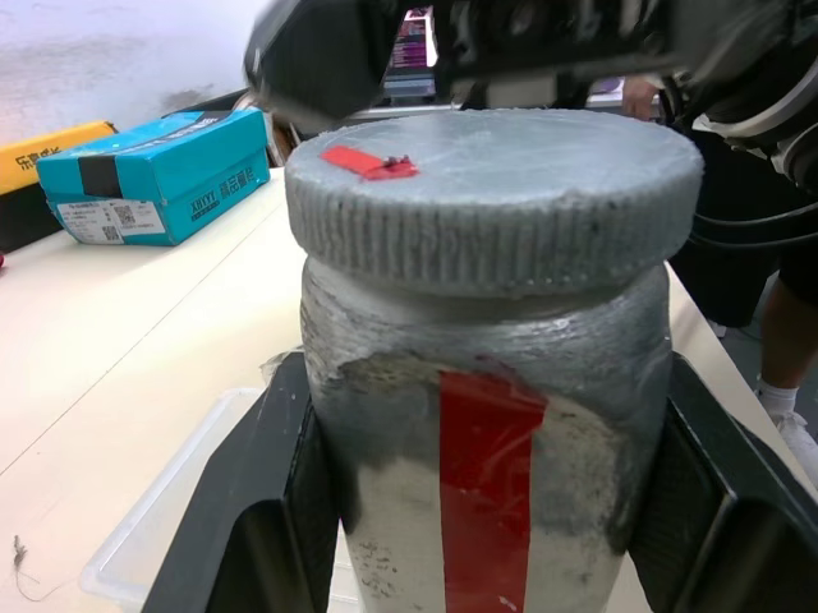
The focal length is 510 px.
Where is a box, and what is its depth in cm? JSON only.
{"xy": [148, 184], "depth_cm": 54.9}
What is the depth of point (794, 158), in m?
0.267
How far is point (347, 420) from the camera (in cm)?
6.5
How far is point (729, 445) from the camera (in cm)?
6.1
